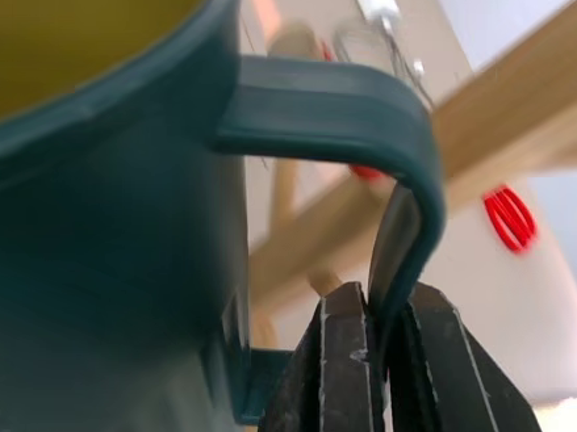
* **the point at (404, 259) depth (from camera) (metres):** 0.070
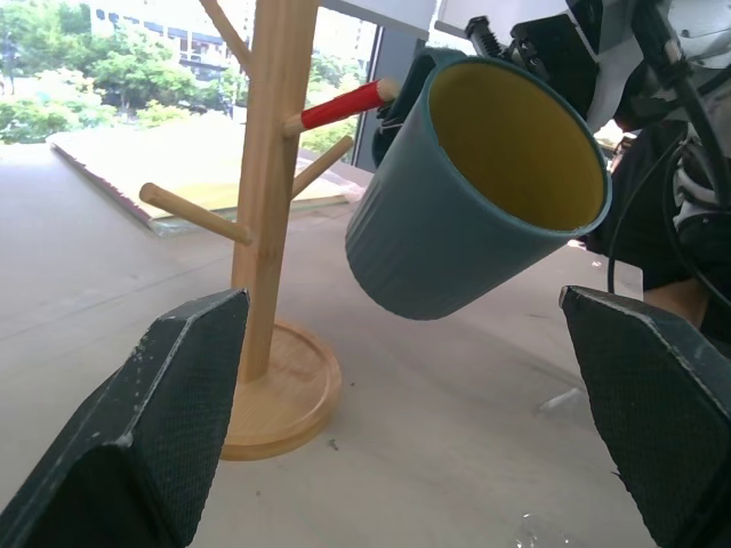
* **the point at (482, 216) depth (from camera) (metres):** 0.145
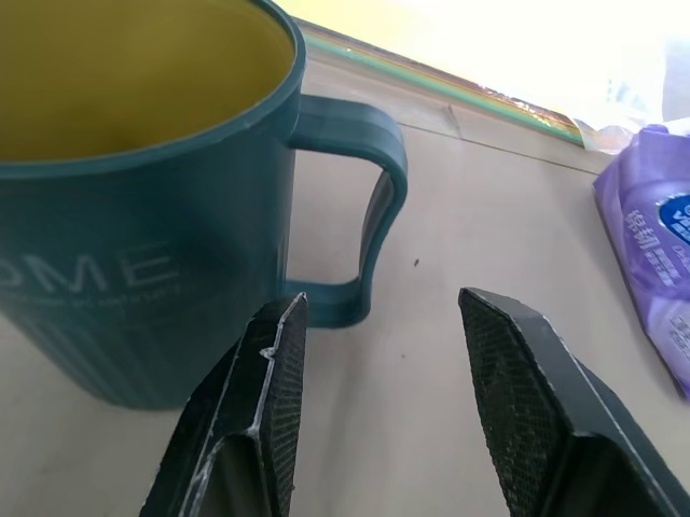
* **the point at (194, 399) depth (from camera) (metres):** 0.064
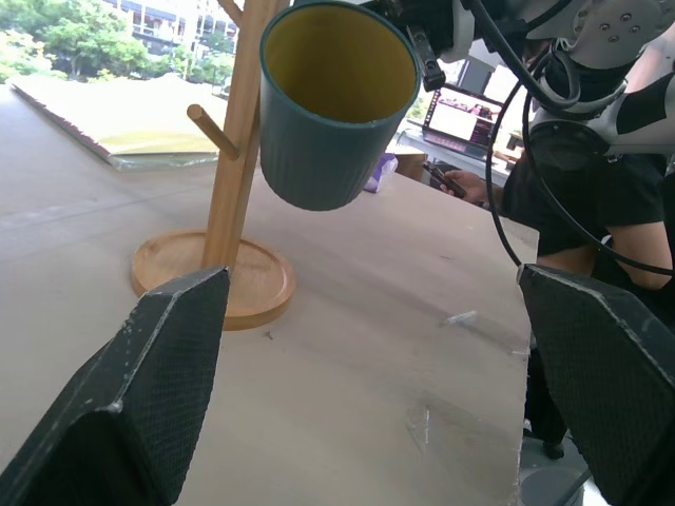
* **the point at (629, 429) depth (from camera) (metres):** 0.063
